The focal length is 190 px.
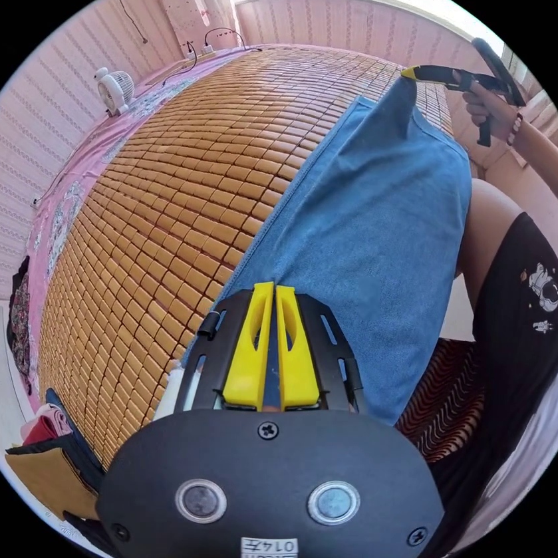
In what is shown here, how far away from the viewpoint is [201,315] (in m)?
0.241

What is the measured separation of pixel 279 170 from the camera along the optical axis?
27.2cm

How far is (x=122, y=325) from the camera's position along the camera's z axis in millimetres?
260

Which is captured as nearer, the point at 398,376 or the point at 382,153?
the point at 398,376

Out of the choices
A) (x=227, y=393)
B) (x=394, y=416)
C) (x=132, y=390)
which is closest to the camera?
(x=227, y=393)

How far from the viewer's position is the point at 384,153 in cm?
25.5

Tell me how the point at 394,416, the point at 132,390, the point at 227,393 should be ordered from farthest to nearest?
the point at 132,390
the point at 394,416
the point at 227,393

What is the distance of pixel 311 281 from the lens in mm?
224

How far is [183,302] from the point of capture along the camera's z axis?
0.251 m

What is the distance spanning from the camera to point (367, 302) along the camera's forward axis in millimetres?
210

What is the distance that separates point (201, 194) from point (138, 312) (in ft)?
0.749

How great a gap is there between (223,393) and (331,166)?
310 mm

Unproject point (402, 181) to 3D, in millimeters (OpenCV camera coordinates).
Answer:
(198, -156, 239)

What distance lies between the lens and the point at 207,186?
0.956 ft

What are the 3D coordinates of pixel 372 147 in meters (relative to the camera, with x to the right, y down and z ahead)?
(0.165, -0.230, 0.259)

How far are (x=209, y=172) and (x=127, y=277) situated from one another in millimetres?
247

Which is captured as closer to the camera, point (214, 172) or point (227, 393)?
point (227, 393)

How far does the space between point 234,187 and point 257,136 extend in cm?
13.1

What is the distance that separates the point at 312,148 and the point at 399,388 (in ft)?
1.254

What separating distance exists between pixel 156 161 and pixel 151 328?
377mm

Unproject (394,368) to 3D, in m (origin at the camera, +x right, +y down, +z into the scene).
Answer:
(0.141, 0.108, 0.187)

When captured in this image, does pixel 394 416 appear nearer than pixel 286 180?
Yes

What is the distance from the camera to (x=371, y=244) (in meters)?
0.224
